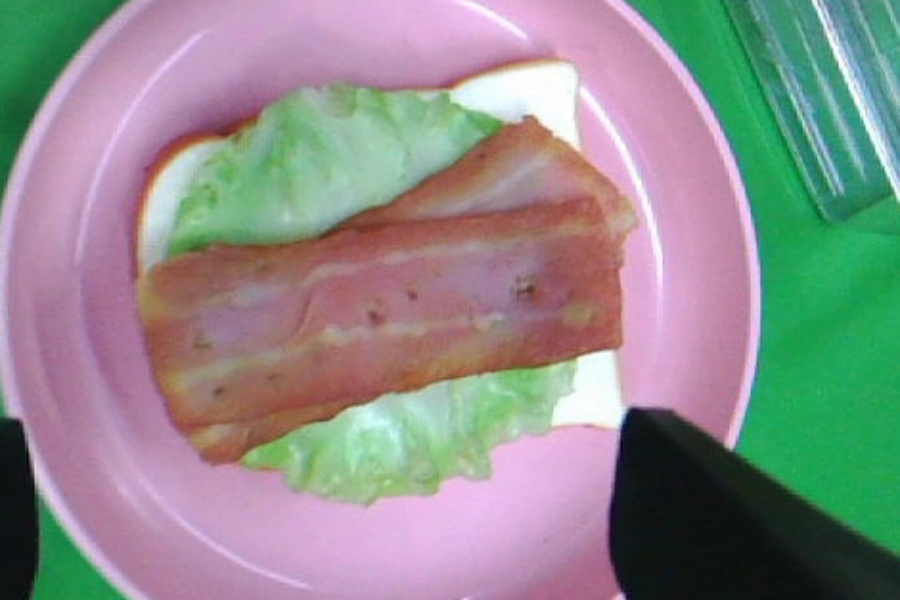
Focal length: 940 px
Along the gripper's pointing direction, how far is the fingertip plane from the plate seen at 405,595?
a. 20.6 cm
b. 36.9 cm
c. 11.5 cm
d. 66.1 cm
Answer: c
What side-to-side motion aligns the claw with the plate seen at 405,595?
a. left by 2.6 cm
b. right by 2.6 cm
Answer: b
